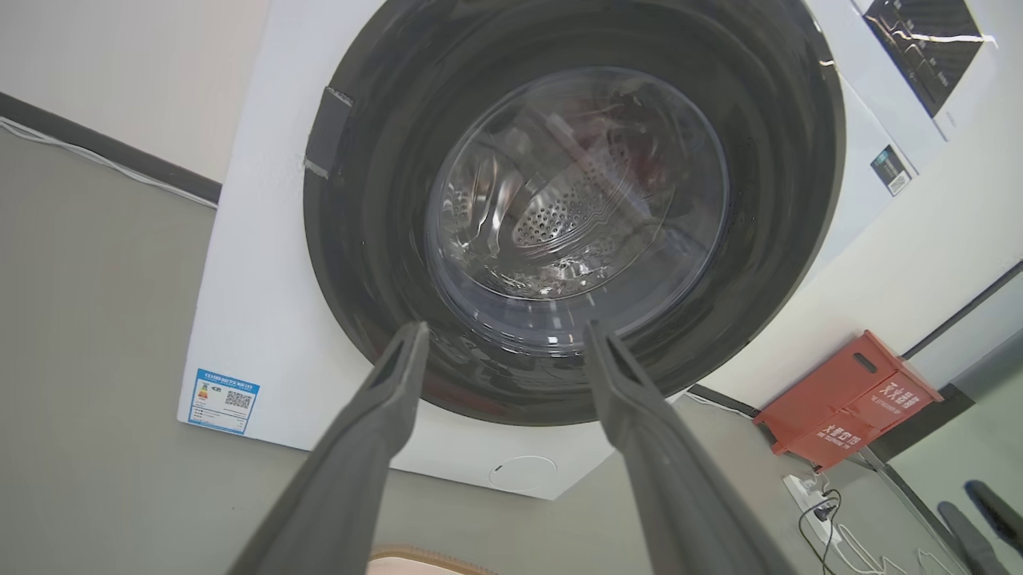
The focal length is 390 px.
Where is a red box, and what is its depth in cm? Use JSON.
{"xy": [865, 390], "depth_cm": 104.3}
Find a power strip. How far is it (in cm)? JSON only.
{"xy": [808, 497], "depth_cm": 97.0}
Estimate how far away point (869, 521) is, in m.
1.097
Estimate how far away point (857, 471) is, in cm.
129.1
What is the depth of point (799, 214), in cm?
35.7
